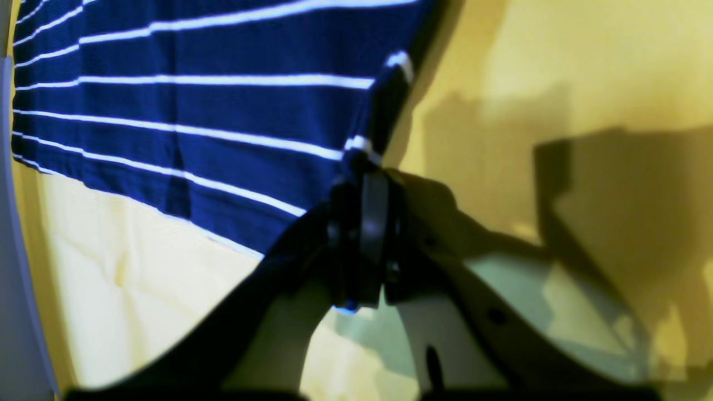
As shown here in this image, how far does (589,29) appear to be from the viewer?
0.083 metres

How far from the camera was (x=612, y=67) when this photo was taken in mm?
82

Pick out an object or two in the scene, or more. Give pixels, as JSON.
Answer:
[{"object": "striped cloth", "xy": [195, 106]}]

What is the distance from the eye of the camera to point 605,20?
8.1 centimetres

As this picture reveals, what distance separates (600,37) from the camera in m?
0.082

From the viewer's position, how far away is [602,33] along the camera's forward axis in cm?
8.2
